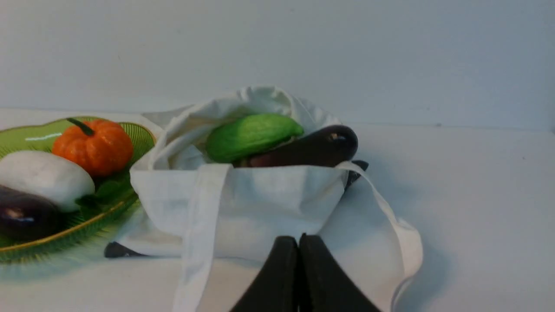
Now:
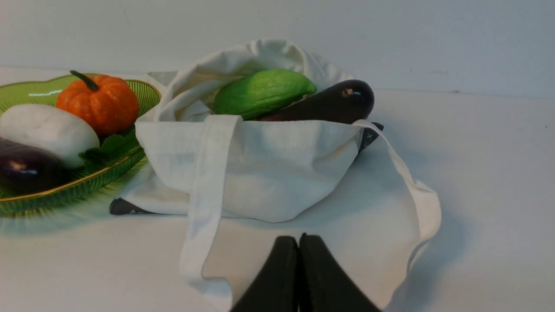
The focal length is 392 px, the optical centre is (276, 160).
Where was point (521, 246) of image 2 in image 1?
[501, 281]
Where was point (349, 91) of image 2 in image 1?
[334, 136]
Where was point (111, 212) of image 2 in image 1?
[105, 256]
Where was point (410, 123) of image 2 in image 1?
[394, 159]
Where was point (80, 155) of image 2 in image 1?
[76, 201]
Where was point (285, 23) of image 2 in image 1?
[273, 65]
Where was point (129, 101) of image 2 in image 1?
[124, 144]
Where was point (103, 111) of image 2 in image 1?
[99, 155]
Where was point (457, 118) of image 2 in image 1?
[439, 153]
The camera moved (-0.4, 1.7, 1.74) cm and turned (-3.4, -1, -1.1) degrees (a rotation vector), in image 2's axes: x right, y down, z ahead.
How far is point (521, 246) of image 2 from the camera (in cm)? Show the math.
Match in image 1: (501, 281)
Lens distortion: small
With the camera's turn undone = (501, 281) rotated by (3.4, 1, 1.1) degrees = (504, 261)
Disparity in x = 504 - 521 = -17 px
Pixels from centre = 504 - 276 = 228 px
Depth = (focal length * move right - pixels from centre * move ahead) / disparity = (392 * (-0.4) - 228 * 1.74) / (-17) = (-156.8 - 396.72) / (-17) = -553.52 / (-17) = 32.6 cm
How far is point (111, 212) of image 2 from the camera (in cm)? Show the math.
Match in image 1: (105, 256)
Lens distortion: small
With the camera's turn undone = (105, 256) rotated by (3.4, 1, 1.1) degrees = (114, 228)
Disparity in y = 228 - 212 = 16 px
Pixels from centre = 228 - 160 = 68 px
Depth = (focal length * move down - pixels from centre * move ahead) / disparity = (392 * 1.7 - 68 * 1.74) / 16 = (666.4 - 118.32) / 16 = 548.08 / 16 = 34.3 cm
